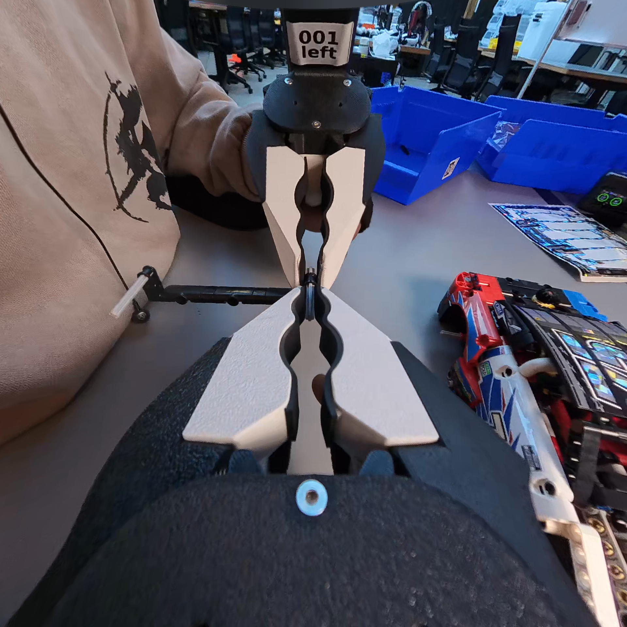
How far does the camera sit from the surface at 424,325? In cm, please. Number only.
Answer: 25.0
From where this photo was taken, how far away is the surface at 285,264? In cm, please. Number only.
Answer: 16.0
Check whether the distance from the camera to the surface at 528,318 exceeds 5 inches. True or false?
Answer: True.
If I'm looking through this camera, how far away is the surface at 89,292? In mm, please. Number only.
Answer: 190
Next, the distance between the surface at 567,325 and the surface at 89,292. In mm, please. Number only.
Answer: 329
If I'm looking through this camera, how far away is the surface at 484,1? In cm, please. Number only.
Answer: 461.4
